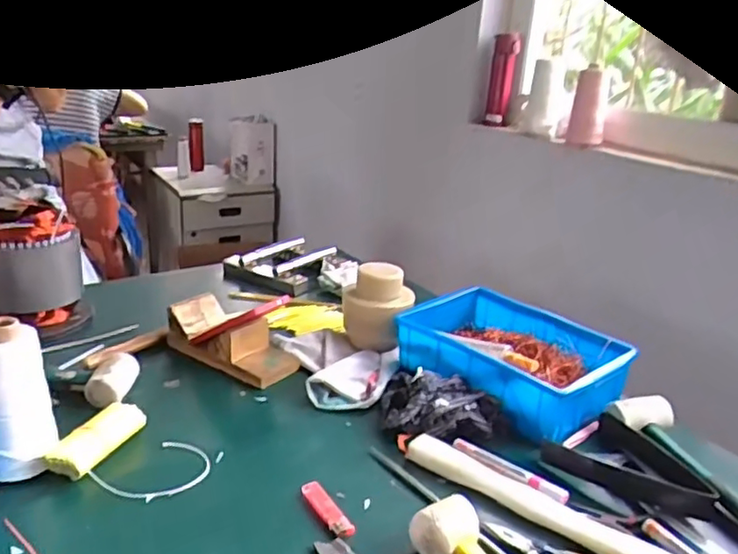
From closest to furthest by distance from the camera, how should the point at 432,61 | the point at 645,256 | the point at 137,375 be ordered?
the point at 137,375 < the point at 645,256 < the point at 432,61

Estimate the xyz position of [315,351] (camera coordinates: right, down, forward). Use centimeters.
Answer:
(-8.0, 11.3, 96.1)

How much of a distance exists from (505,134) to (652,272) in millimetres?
581

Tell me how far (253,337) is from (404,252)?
1295 mm

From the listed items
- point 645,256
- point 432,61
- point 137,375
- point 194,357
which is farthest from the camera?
point 432,61

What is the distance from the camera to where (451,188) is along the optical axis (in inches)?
75.45

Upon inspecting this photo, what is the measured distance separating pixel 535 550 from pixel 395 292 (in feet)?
1.530

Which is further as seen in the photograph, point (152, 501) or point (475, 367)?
point (475, 367)

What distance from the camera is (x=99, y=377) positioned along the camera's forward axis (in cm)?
80.7

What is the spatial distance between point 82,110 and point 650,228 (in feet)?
7.200

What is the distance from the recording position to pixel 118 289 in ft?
4.424

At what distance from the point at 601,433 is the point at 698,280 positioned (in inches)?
16.06

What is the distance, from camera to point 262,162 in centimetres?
280.0

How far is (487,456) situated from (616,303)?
2.513 ft

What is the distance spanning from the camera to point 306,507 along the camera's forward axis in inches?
26.05

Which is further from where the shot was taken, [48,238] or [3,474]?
[48,238]

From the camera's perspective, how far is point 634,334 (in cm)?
134.4

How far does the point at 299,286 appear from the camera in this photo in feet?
4.038

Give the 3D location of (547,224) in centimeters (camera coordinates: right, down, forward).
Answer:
(44.4, -13.0, 157.9)

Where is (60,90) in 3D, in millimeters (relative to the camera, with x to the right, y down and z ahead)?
(-587, -355, 1211)

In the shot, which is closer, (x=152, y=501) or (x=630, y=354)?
(x=152, y=501)

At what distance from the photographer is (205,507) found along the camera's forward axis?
654 millimetres

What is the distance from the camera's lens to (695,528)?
2.202 ft
